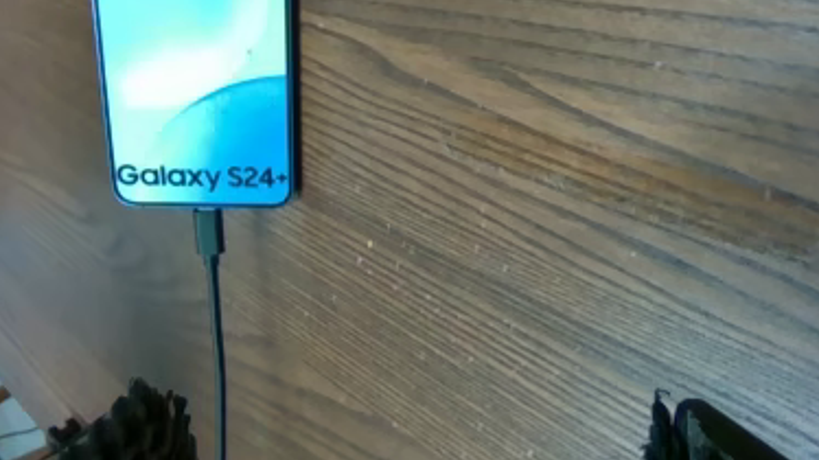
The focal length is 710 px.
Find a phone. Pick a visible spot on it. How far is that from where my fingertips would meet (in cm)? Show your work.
Where the fingertips would meet: pixel (434, 433), depth ≈ 9.5 cm
Phone: pixel (195, 3), depth ≈ 27.6 cm
Forward = object depth − fingertip depth = 27.6 − 9.5 = 18.1 cm
Right of the fingertips ≈ -9.3 cm
Down from the fingertips ≈ -10.0 cm
Distance = √(forward² + right² + down²) = √(18.1² + (-9.3)² + (-10.0)²) = 22.7 cm
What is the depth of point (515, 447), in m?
0.259
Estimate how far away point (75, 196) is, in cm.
46.1
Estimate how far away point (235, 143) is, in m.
0.292
